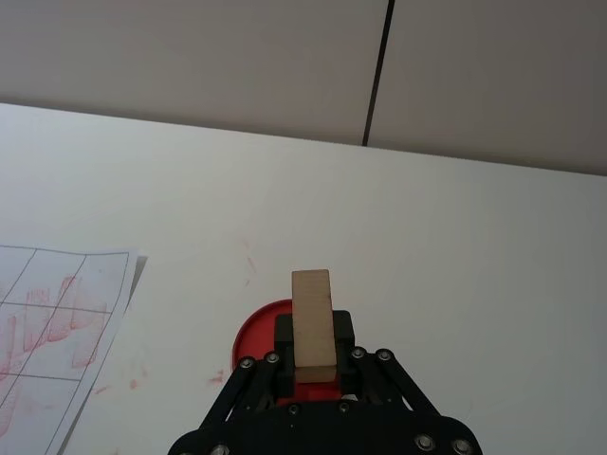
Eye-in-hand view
[request] Find the depth of the stamp seen at (313, 327). Reply in plain English.
[reply] The depth of the stamp seen at (313, 327) is 16.4 cm.
[request] How far off is the spot at (380, 119) from whoever took this picture? Reply in plain English.
[reply] Along the camera's viewing axis, the spot at (380, 119) is 32.2 cm out.
[request] Could you figure out which of the spot at (562, 91) and the spot at (219, 314) is farther away? Reply in plain English.
[reply] As for the spot at (562, 91) and the spot at (219, 314), the farther away is the spot at (562, 91).
[request] Now determine: the spot at (190, 227) or the spot at (340, 334), which is farther from the camera? Reply in plain English.
[reply] As for the spot at (190, 227) and the spot at (340, 334), the farther away is the spot at (190, 227).
[request] If I'm looking through this camera, how far away is the spot at (124, 88)? Reply in plain English.
[reply] In this image, the depth of the spot at (124, 88) is roughly 33.7 cm.
[request] Estimate the camera's range to the spot at (166, 212). Reply in plain English.
[reply] The spot at (166, 212) sits 28.1 cm from the camera.
[request] How far is it from the spot at (219, 314) over to the stamp seen at (313, 327)? Reply in plain English.
[reply] The distance separating the spot at (219, 314) and the stamp seen at (313, 327) is roughly 9.2 cm.
